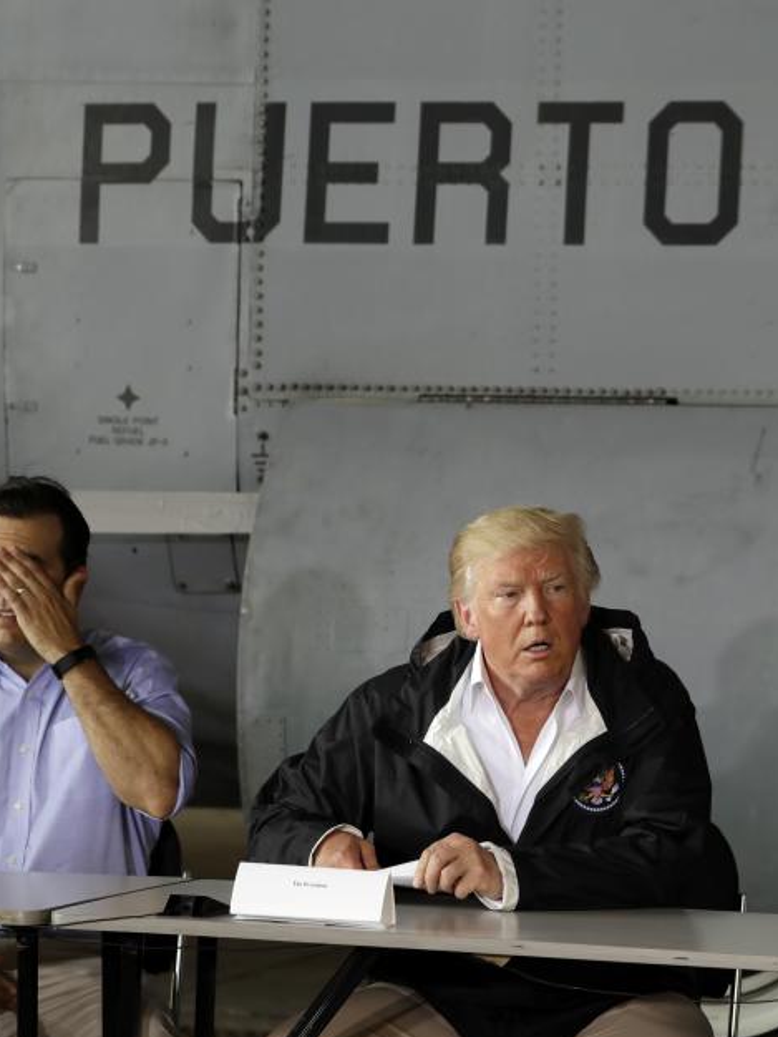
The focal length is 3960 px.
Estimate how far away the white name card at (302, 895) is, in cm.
664.5
